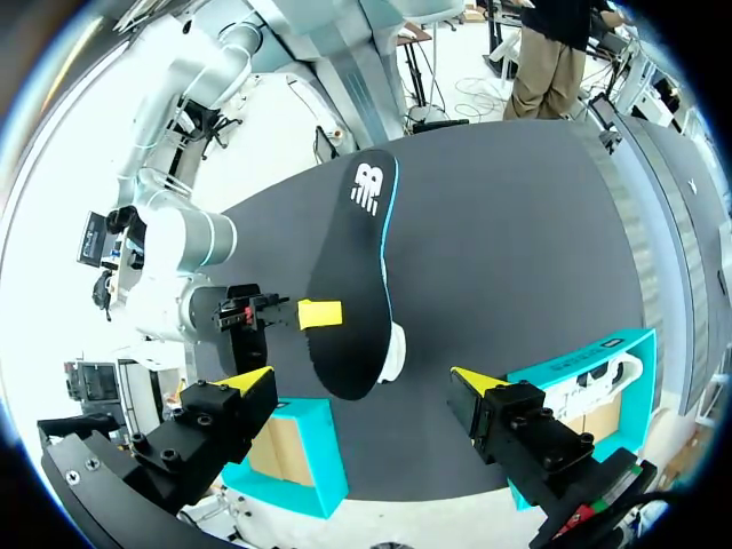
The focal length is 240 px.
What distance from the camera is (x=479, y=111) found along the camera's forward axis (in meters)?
1.325

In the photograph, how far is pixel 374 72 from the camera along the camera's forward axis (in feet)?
1.990

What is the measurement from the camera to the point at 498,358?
44.0cm

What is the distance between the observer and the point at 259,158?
1.906 m

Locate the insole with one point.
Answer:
(358, 275)

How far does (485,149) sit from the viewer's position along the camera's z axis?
0.522 m

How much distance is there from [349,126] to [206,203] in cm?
200.7

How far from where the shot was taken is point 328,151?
1.099 meters

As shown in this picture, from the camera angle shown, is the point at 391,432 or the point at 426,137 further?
the point at 426,137

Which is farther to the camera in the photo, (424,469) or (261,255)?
(261,255)

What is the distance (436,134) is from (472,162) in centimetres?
14.2

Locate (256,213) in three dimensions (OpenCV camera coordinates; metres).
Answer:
(-0.355, -0.222, 0.723)

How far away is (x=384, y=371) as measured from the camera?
1.494 feet

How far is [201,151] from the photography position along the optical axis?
8.004ft

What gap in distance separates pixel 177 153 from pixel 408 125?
3.887 metres

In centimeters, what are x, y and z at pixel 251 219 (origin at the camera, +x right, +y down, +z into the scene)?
(-37.7, -20.5, 72.6)

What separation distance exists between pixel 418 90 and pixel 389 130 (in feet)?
2.242

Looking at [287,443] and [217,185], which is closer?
[287,443]
